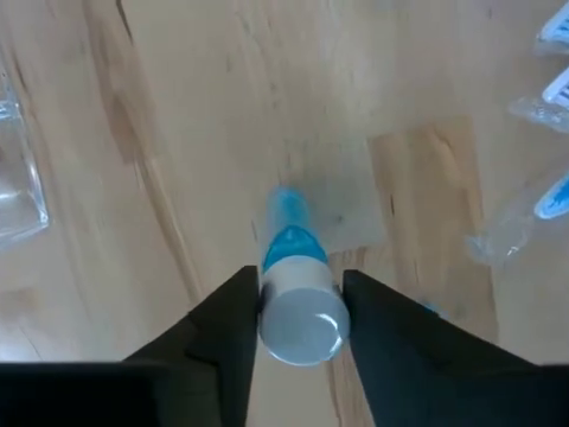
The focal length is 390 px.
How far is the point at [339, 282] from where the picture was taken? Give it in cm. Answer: 18.5cm
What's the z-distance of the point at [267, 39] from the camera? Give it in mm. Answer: 160mm
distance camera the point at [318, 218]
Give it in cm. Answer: 17.8cm
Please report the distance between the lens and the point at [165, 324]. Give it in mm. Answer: 195mm
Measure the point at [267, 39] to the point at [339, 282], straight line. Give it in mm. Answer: 113mm
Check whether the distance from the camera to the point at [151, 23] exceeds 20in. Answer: no
